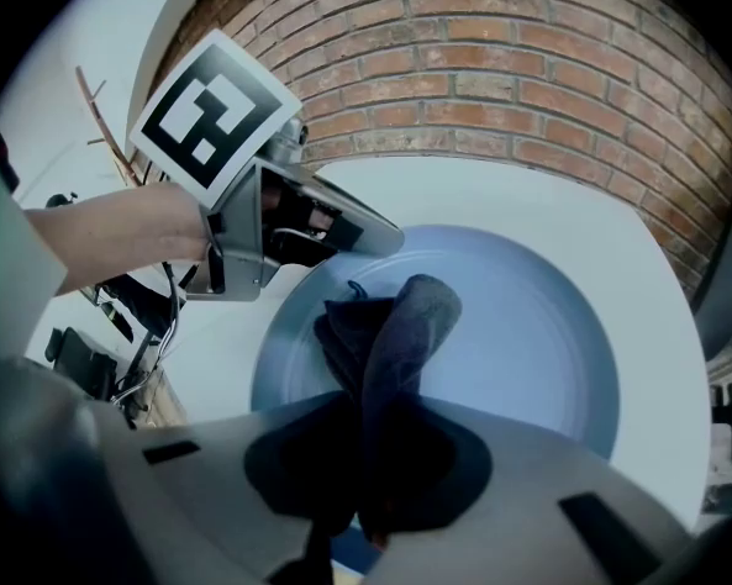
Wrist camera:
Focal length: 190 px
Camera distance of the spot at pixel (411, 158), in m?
approx. 0.375 metres

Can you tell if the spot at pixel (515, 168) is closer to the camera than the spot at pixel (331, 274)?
nope

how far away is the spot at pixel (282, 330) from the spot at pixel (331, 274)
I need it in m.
approx. 0.064 metres

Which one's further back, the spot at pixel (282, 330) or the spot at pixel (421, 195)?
the spot at pixel (421, 195)

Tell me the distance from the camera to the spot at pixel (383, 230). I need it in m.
approx. 0.139 metres

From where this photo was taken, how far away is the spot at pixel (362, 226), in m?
approx. 0.126 metres

